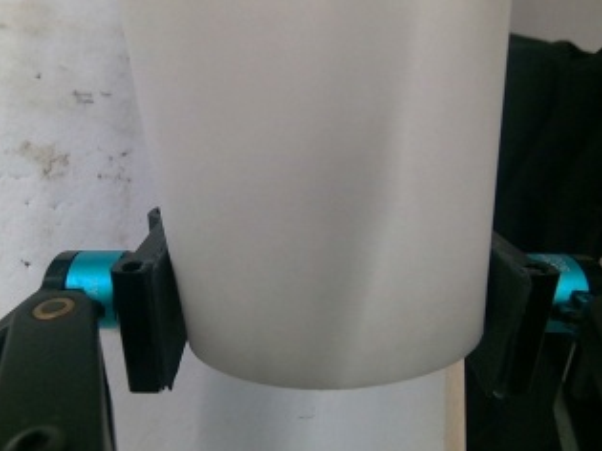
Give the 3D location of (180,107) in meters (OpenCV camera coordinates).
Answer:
(-0.018, -0.017, 0.060)

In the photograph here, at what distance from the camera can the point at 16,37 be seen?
171mm

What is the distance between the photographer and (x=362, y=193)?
61 millimetres

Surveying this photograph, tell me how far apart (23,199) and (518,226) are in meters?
0.32

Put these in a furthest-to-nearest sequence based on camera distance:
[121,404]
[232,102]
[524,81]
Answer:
[524,81] > [121,404] > [232,102]

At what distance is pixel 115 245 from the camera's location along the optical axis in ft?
0.55

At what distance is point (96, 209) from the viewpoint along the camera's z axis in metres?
0.17

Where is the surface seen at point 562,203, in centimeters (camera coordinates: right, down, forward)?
(19.7, -1.7, 32.2)

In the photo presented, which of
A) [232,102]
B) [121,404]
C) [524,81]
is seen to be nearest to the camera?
[232,102]

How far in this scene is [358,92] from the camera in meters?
0.06

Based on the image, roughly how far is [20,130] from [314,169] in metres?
0.17

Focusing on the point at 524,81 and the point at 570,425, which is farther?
the point at 524,81

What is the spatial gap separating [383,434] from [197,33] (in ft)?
0.57

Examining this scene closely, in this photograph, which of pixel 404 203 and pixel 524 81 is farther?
pixel 524 81

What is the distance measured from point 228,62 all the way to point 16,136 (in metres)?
0.16

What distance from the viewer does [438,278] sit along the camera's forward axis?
68 mm

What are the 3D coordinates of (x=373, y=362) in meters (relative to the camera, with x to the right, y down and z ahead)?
(0.012, 0.022, 0.068)

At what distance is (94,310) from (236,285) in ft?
0.08

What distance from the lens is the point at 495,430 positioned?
32.0cm

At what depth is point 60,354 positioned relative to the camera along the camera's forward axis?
2.18 inches

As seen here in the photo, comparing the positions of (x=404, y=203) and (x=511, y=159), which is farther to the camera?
(x=511, y=159)

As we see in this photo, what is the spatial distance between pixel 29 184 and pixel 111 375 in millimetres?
86

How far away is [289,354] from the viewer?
68mm
